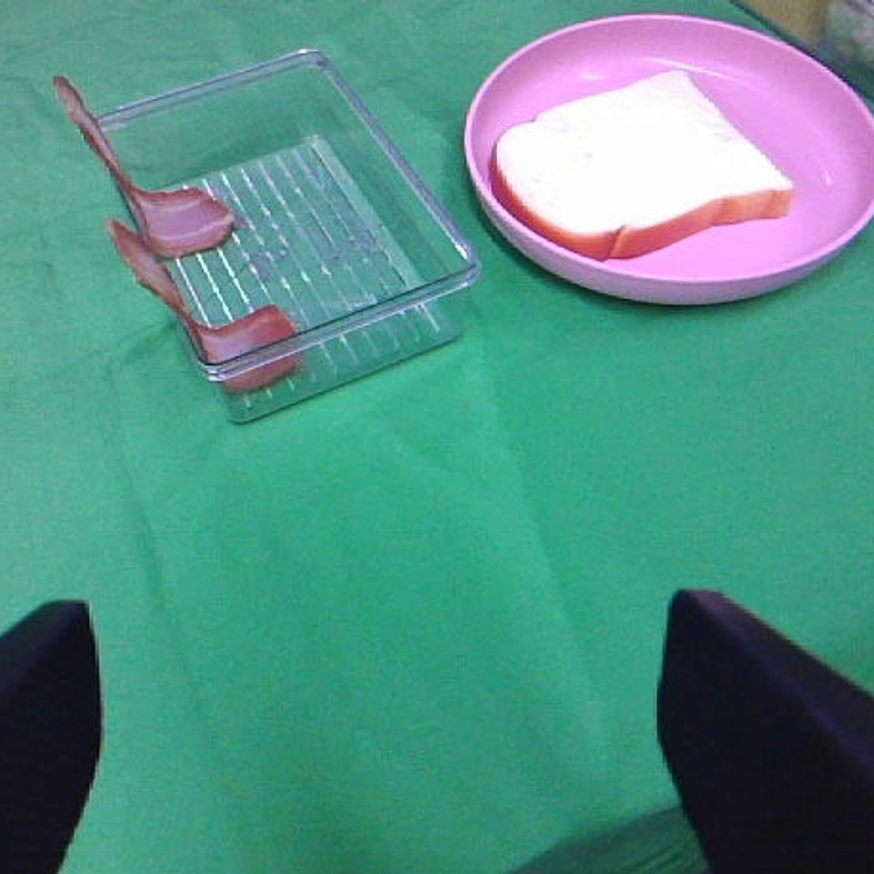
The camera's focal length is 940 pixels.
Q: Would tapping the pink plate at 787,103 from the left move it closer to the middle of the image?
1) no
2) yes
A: 1
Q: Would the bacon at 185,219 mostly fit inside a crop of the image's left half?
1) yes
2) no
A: 1
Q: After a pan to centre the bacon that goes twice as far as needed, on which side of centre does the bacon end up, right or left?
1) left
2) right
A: 2
